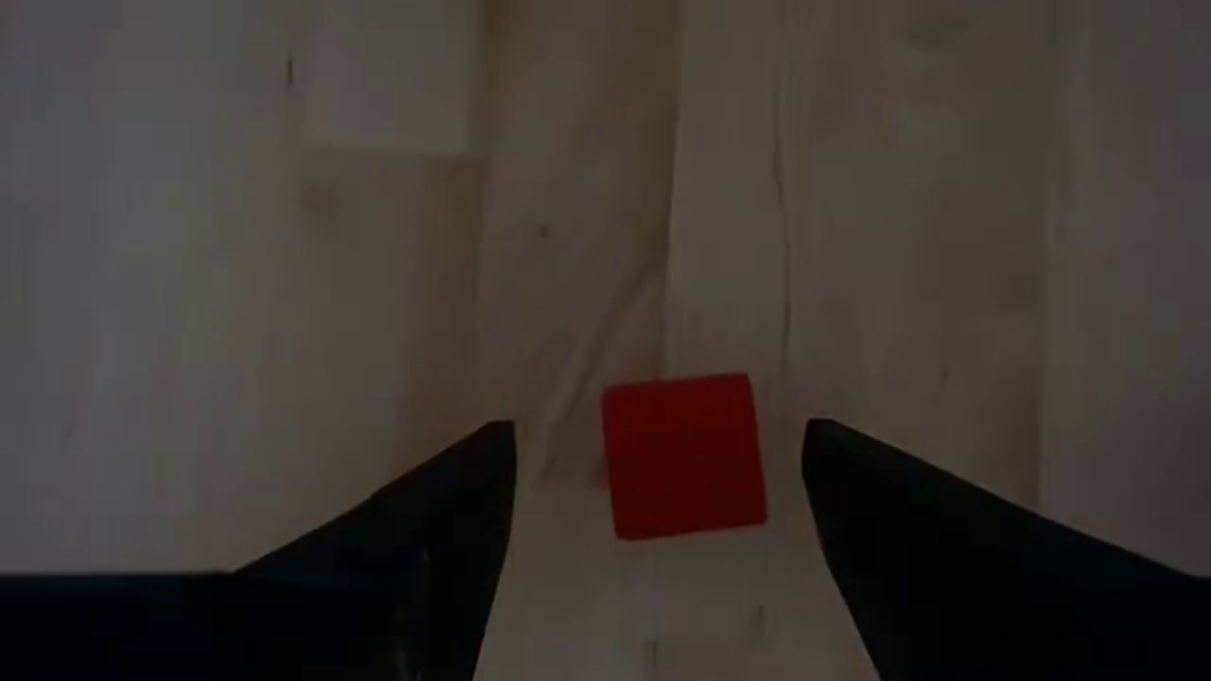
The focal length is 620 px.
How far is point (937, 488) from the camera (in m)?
0.077
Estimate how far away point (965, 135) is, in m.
0.147
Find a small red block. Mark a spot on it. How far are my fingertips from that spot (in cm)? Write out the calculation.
Where the fingertips would meet: at (666, 453), depth ≈ 11.0 cm
Small red block: at (684, 454), depth ≈ 11.4 cm
Ahead = object depth − fingertip depth = 11.4 − 11.0 = 0.4 cm
Right of the fingertips ≈ 0.4 cm
Down from the fingertips ≈ 0.1 cm
Total distance = √(ahead² + right² + down²) = √(0.4² + 0.4² + 0.1²) = 0.6 cm
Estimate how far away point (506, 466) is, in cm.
9.9
